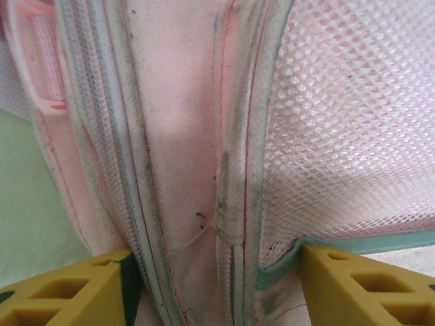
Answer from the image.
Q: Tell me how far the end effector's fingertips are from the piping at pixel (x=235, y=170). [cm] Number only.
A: 3.6
